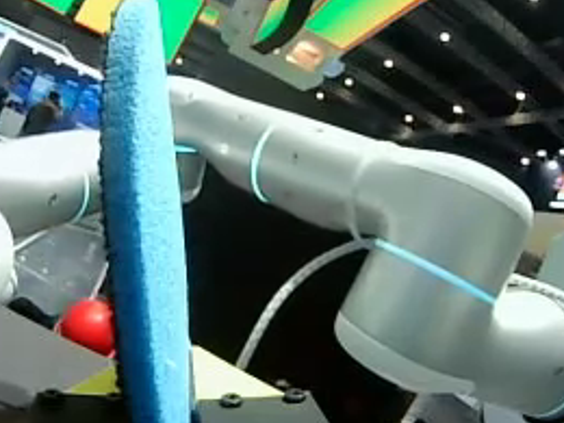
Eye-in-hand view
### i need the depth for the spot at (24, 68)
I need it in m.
6.063 m.

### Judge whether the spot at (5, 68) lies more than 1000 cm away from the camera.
No.

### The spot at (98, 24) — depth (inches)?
254.9 in.

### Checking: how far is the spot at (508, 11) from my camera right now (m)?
5.729 m.

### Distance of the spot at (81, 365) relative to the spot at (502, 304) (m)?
0.807 m.

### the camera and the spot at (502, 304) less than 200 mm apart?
No.

